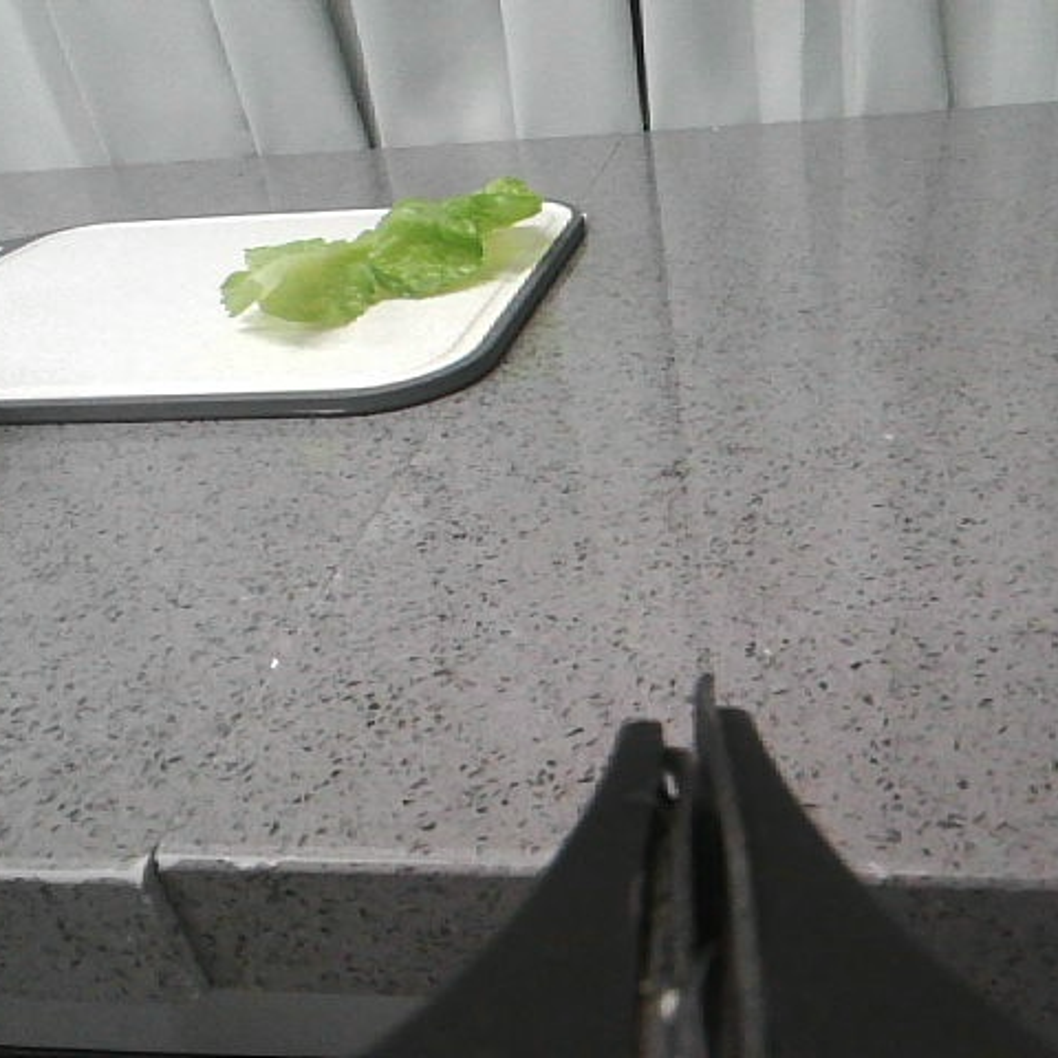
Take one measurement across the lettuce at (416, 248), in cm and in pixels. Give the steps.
Real size ≈ 14.3 cm
Opposite edges: (227, 308), (540, 209)
Apparent size = √((540 - 227)² + (308 - 209)²) = 328 px
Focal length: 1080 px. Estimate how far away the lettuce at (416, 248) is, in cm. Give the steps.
Distance from the camera = focal length · real size / apparent size = 1080 · 14.3 / 328 = 47.1 cm
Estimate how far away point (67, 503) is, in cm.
33.6
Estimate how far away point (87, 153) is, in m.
0.798
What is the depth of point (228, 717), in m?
0.241
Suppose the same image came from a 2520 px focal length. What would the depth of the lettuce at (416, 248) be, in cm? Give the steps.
Distance from the camera = focal length · real size / apparent size = 2520 · 14.3 / 328 = 109.9 cm
